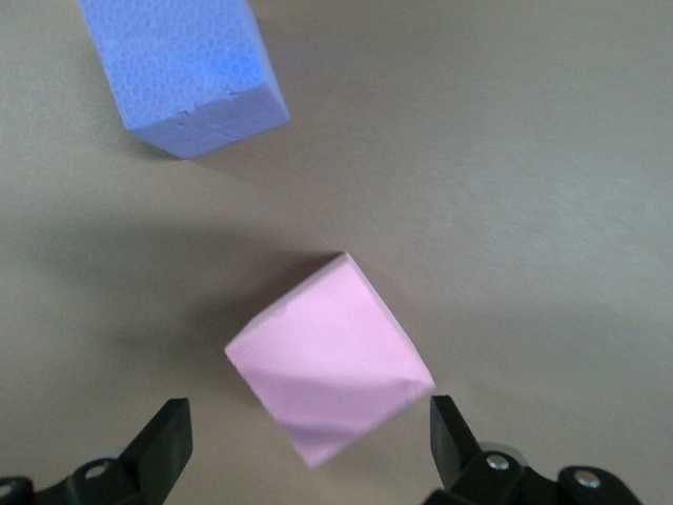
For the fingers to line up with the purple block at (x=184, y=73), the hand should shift 4.7 centimeters left.
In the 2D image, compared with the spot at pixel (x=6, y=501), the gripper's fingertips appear higher.
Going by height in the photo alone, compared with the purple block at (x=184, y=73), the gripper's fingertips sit lower.
